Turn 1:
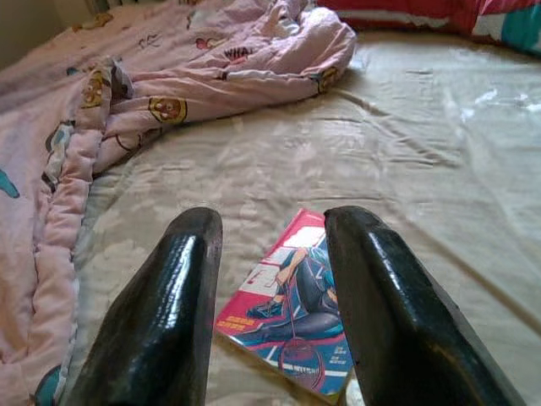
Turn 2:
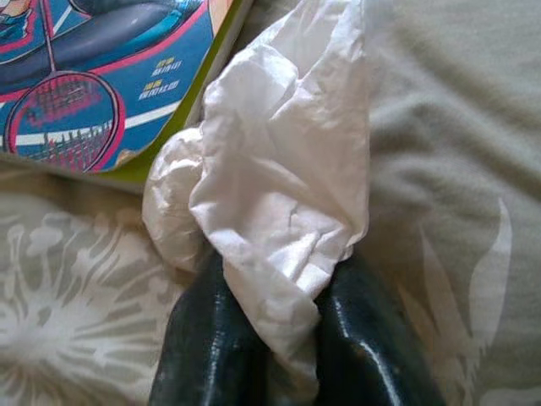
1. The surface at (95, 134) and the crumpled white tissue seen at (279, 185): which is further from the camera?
the surface at (95, 134)
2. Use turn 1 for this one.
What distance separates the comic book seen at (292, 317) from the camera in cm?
roughly 36.6 centimetres
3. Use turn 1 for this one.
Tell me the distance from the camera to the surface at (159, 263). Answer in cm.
roughly 6.6 centimetres
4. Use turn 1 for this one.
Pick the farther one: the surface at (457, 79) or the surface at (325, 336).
the surface at (457, 79)
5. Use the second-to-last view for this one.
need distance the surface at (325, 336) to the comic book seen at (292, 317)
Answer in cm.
roughly 4.0 centimetres
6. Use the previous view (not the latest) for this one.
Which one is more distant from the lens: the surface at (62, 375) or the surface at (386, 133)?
the surface at (386, 133)
